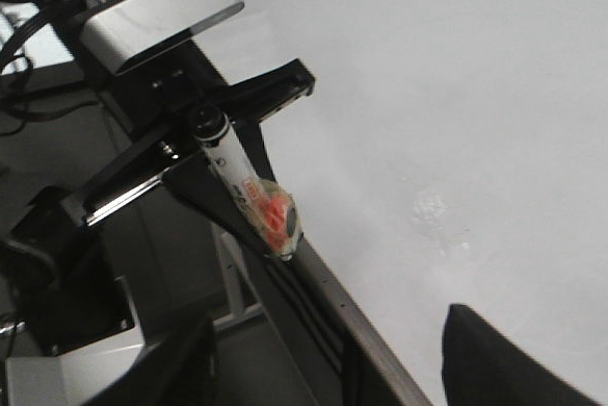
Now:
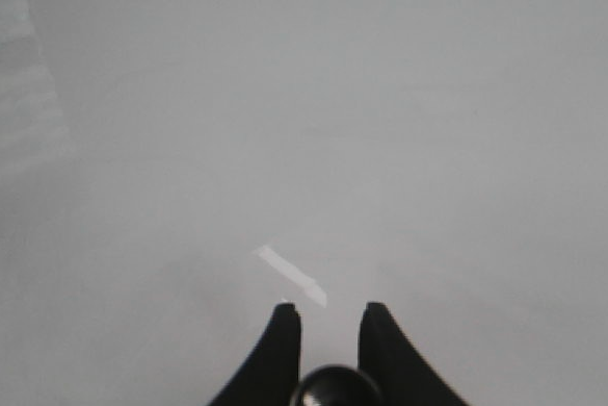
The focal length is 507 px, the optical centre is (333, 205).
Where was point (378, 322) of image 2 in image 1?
on the gripper
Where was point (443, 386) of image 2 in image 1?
on the gripper
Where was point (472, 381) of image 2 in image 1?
out of view
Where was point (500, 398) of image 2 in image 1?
out of view
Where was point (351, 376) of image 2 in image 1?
on the gripper
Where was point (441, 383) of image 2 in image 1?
on the gripper
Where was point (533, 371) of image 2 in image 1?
out of view
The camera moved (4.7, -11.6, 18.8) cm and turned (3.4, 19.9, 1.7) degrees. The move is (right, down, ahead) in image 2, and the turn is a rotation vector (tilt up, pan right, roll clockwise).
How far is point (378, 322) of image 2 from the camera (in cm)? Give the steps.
In image 1: it moves with the camera, so can't triangulate
Depth ≈ 10.5 cm
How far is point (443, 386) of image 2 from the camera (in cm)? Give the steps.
In image 1: it moves with the camera, so can't triangulate
Depth ≈ 8.2 cm
